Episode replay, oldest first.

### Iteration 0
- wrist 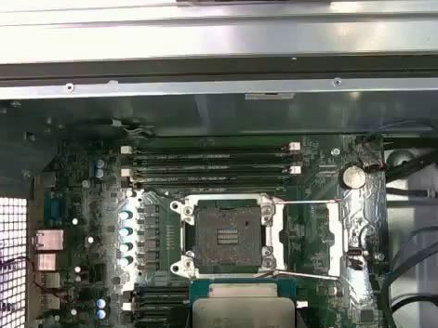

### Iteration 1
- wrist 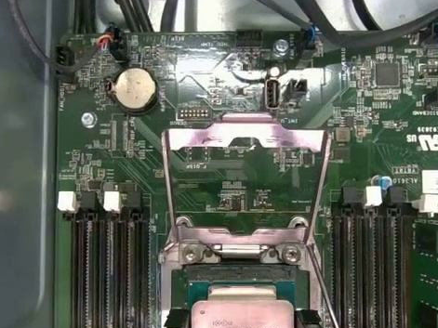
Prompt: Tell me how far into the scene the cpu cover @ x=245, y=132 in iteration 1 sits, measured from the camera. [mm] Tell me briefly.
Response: Roughly 133 mm.

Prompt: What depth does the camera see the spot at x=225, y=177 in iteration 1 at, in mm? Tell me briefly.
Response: About 179 mm from the camera.

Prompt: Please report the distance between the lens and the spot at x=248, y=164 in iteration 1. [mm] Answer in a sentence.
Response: The depth is 179 mm.

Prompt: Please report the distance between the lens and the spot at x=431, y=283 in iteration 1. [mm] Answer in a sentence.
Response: The camera is 152 mm from the spot at x=431, y=283 in iteration 1.

